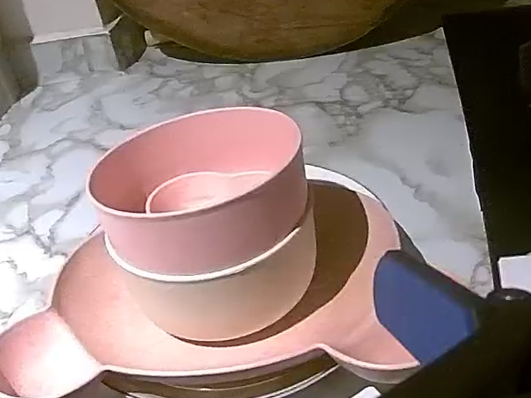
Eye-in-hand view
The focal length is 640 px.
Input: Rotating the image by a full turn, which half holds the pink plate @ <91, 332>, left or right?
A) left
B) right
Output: A
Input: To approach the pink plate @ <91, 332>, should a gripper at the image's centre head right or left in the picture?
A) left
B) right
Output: A
